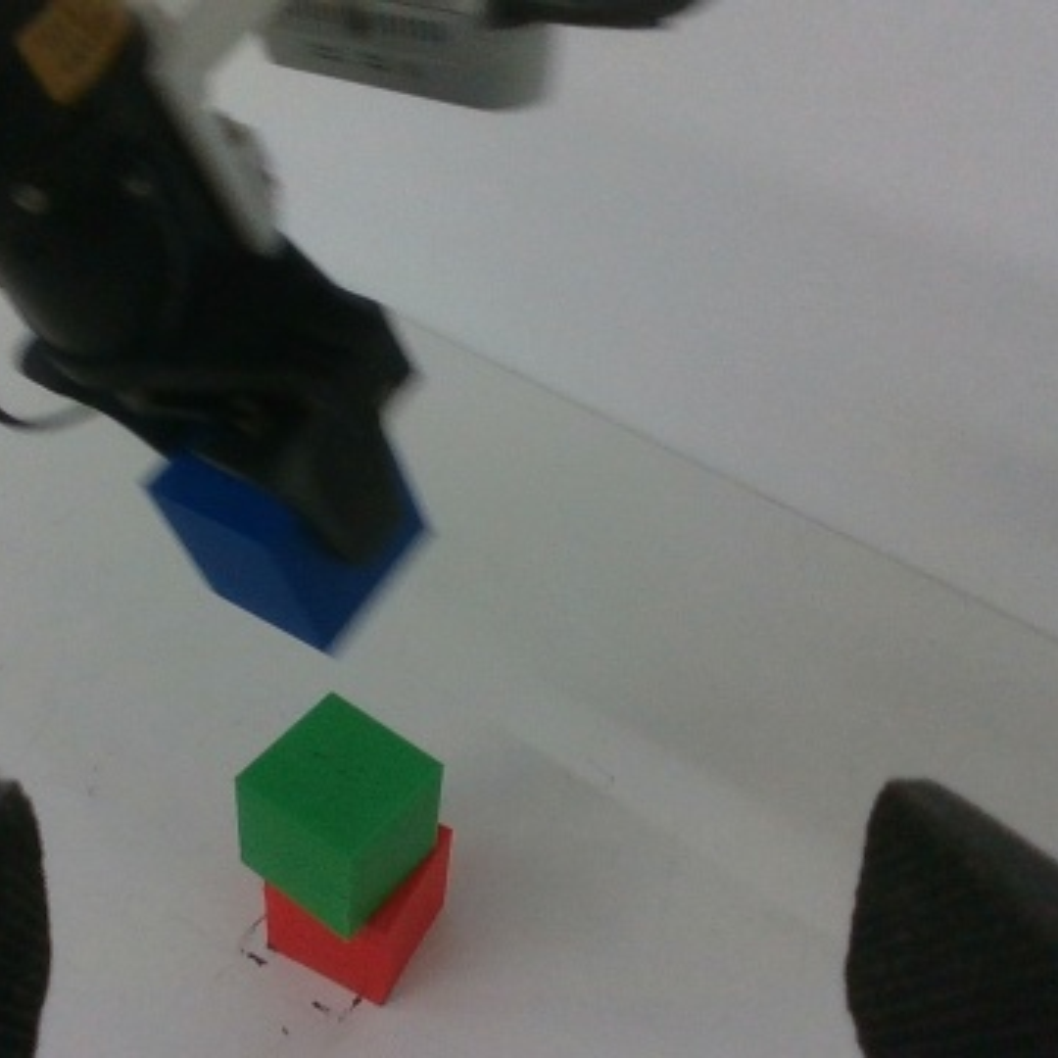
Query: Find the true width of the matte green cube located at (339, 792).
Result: 6.5 centimetres
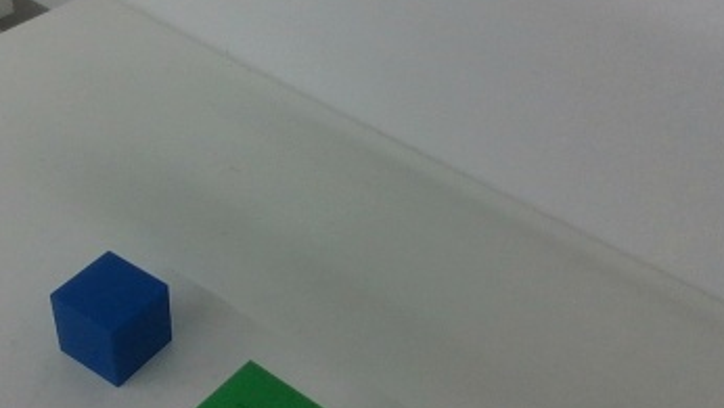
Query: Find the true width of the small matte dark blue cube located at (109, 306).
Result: 7.1 centimetres
